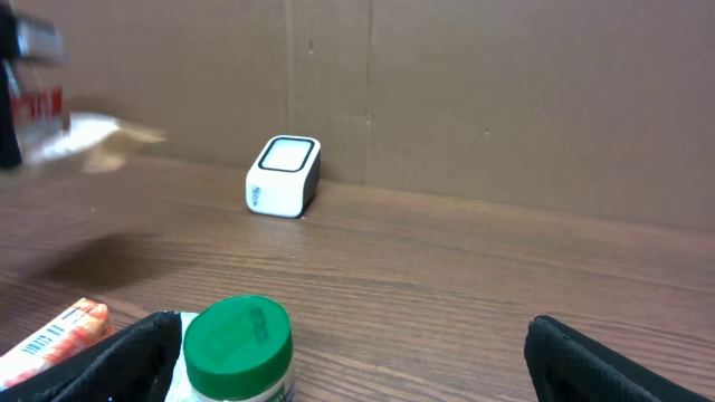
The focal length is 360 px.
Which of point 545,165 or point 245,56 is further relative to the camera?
point 245,56

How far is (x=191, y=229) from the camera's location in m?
0.495

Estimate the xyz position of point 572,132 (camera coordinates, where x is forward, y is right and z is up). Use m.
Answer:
(0.524, 0.318, 0.098)

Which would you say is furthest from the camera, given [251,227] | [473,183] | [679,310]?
[473,183]

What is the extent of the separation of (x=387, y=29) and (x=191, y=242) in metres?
0.412

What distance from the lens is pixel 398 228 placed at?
514 mm

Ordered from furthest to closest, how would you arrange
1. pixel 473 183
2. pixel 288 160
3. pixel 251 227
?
pixel 473 183 → pixel 288 160 → pixel 251 227

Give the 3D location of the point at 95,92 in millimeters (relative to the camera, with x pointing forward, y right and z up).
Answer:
(754, -544, 226)

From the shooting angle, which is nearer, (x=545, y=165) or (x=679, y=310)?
(x=679, y=310)

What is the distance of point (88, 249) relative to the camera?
0.447 metres

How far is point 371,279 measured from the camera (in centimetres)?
40.9

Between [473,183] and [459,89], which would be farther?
[473,183]

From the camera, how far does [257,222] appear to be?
52.0 centimetres

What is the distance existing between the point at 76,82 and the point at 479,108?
0.813 m

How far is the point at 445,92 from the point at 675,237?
389 mm

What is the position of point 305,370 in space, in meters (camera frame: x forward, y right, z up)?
(0.298, -0.040, -0.141)

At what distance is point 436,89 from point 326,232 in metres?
0.275

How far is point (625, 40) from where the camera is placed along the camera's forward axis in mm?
467

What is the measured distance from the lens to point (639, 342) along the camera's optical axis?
1.096 ft

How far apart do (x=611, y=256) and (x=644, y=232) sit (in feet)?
0.365

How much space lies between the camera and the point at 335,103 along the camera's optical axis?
609mm

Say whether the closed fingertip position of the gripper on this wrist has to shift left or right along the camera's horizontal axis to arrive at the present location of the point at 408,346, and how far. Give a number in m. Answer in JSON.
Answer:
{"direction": "right", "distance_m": 0.049}

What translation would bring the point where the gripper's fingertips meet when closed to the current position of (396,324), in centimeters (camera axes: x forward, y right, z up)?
(25.3, 4.0, -8.5)

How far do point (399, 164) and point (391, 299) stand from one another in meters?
0.294

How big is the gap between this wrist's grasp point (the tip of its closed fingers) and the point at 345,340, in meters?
0.252

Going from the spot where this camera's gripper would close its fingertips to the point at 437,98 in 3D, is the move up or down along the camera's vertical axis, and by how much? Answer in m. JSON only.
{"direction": "up", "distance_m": 0.191}

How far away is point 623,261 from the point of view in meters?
0.453
